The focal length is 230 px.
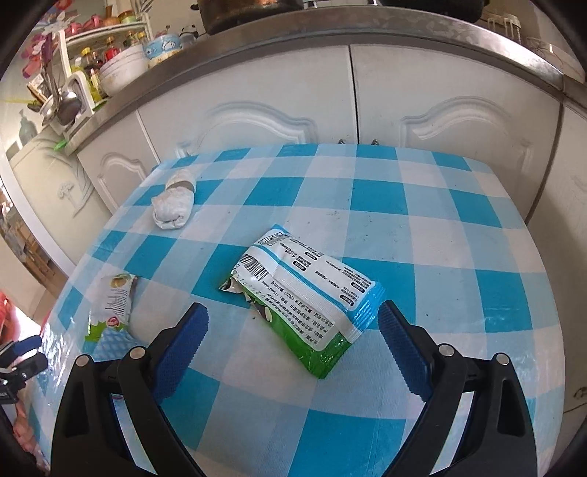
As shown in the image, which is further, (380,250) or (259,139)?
(259,139)

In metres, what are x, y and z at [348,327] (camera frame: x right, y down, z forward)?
(0.032, 0.051, 0.126)

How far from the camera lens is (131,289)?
173 mm

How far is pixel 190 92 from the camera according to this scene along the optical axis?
0.29m

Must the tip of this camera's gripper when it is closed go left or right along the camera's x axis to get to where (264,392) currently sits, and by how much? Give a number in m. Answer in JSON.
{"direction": "left", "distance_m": 0.019}

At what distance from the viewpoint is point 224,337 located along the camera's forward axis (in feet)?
0.46

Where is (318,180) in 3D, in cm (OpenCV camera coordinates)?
(2.7, -7.1, 24.9)

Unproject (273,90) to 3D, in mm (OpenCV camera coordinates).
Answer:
(-33, -226, 281)

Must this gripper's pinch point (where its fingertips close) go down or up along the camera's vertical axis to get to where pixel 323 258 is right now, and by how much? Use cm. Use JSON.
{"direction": "up", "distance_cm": 2.6}

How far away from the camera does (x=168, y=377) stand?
6.3cm

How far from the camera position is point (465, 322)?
11.5cm

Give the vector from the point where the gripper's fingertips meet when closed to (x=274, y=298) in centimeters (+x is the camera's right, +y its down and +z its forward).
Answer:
(-1.4, -0.2, 0.8)

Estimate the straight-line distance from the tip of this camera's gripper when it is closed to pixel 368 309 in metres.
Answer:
0.05

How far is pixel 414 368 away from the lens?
6.8 cm

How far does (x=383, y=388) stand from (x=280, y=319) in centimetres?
7.4

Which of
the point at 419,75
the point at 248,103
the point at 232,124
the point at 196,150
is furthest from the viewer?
the point at 196,150

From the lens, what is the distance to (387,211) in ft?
0.65

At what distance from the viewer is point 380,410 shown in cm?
9.4

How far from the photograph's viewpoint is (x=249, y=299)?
14.9 centimetres

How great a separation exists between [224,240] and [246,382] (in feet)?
0.43

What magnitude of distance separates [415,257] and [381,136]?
0.23 metres

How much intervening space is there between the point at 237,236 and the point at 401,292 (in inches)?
5.87

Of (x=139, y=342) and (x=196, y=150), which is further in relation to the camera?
(x=196, y=150)

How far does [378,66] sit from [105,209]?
0.97 meters

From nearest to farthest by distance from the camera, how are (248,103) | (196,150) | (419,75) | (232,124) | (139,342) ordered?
(139,342) < (419,75) < (248,103) < (232,124) < (196,150)

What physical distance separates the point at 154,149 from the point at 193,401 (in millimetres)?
486

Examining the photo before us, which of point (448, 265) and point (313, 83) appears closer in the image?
point (448, 265)
